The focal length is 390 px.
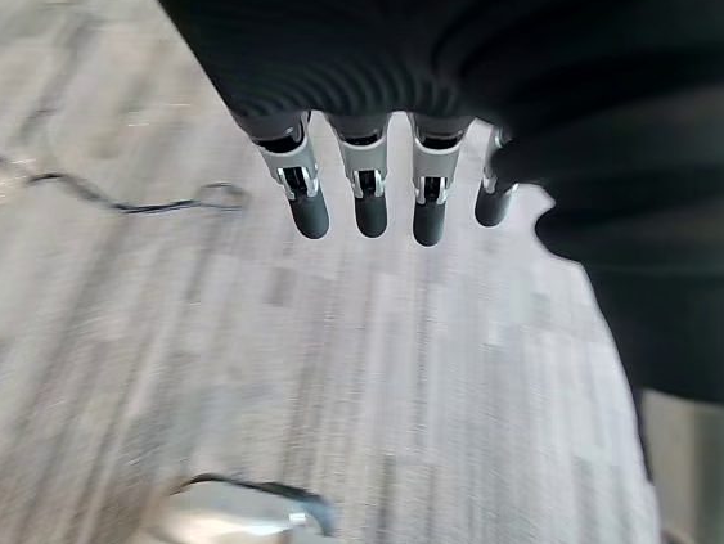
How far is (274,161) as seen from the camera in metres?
0.133

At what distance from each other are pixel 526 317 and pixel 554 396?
0.495 feet

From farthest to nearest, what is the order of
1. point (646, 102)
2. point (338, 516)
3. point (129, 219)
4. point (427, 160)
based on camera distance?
1. point (129, 219)
2. point (338, 516)
3. point (427, 160)
4. point (646, 102)

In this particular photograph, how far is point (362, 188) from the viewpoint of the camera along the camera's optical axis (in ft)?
0.560

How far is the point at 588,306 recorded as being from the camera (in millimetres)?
786

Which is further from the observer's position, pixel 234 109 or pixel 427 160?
pixel 427 160

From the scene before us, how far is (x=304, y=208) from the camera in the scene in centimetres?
15.8

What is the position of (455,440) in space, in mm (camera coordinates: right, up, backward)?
(148, -266, -595)

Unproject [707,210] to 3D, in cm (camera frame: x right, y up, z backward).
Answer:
(4.8, 0.8, -5.2)

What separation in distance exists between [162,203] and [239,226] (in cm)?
12.2

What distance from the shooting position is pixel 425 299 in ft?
2.263

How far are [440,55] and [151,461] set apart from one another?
56.7 centimetres

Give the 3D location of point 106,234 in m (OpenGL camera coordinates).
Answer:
(-0.375, 0.054, -0.591)

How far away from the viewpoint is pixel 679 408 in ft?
0.207

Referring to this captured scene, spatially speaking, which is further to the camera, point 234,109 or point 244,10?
point 234,109

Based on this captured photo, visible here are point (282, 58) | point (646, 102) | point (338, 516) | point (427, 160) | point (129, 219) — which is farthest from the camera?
point (129, 219)

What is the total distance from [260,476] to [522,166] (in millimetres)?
548

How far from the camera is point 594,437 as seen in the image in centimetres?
66.2

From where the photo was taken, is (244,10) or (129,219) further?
(129,219)

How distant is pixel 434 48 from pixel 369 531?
0.592 m

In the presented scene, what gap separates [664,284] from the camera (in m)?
0.059

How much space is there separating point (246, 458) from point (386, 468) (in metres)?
0.197

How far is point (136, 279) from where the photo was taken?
1.879 ft
